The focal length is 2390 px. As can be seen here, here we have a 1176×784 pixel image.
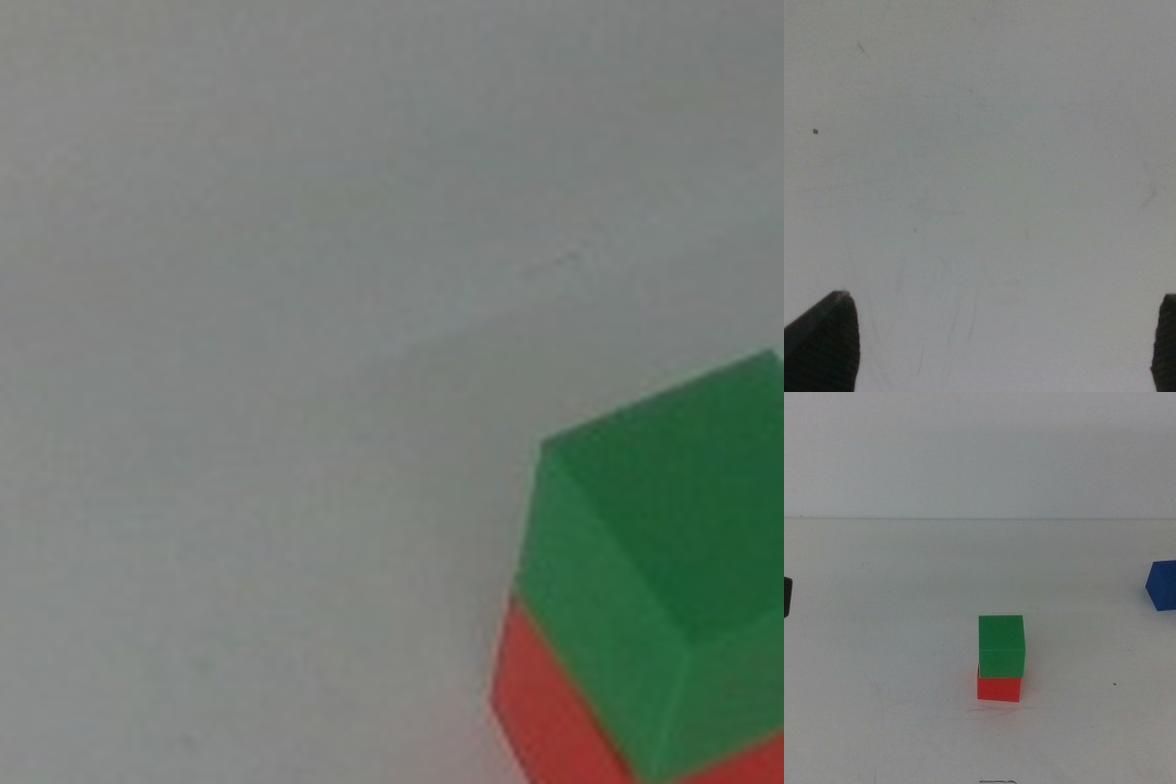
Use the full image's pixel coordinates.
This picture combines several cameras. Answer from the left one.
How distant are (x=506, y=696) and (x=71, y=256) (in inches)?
6.82

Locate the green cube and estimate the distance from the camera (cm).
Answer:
(722, 543), 40.4 cm

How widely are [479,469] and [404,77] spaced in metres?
0.128

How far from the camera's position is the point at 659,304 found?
0.585 m

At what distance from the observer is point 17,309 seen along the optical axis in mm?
579

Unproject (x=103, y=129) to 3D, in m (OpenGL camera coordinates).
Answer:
(-0.073, 0.066, -0.617)

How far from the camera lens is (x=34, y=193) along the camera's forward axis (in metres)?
0.603

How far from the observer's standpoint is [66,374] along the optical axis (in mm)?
568

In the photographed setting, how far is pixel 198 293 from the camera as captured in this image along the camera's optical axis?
584 millimetres

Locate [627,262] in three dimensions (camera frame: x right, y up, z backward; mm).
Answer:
(58, 32, -594)

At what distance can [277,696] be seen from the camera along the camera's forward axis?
513 mm

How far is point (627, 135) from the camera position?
62.1 centimetres

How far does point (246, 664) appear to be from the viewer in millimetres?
517

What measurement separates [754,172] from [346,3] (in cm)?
11.9
